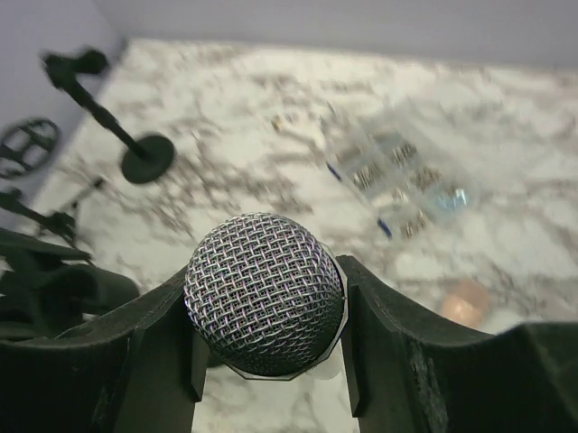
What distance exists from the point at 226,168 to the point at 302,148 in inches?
5.44

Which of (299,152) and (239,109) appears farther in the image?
(239,109)

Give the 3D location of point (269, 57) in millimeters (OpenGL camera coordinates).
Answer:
(-44, 326, -713)

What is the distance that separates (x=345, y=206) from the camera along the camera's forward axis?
0.550m

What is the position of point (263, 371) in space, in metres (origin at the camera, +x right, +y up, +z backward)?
(-0.007, -0.039, -0.090)

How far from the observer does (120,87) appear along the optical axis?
77.5 centimetres

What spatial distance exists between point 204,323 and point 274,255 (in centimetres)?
2.5

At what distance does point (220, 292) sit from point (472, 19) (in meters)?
0.637

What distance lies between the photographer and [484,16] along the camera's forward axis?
535 millimetres

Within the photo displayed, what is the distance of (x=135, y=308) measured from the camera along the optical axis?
3.56 inches

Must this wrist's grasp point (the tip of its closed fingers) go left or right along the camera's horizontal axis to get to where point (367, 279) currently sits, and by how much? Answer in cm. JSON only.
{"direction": "right", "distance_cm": 3.0}

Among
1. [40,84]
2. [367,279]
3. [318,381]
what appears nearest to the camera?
[367,279]

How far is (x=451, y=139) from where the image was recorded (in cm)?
55.7

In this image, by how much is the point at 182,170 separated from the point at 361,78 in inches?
14.42

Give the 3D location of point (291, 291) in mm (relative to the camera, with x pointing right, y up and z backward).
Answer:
(0, -18, -87)

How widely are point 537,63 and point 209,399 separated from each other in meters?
0.724

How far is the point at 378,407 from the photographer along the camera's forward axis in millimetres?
84

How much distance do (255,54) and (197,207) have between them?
351mm

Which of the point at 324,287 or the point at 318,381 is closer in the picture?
the point at 324,287

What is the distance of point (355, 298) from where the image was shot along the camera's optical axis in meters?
0.110

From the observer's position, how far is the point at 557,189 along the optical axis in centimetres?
49.3

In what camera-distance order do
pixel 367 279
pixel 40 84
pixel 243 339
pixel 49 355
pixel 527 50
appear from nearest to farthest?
1. pixel 49 355
2. pixel 243 339
3. pixel 367 279
4. pixel 527 50
5. pixel 40 84

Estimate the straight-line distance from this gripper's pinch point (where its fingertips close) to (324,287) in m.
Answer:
0.060

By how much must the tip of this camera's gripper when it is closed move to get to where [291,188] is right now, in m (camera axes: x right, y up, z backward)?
(0.006, 0.069, -0.434)

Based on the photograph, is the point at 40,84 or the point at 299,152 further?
the point at 40,84

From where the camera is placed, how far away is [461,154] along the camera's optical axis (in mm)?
541

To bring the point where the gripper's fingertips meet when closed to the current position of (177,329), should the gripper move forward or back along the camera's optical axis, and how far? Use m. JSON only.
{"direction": "back", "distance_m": 0.053}
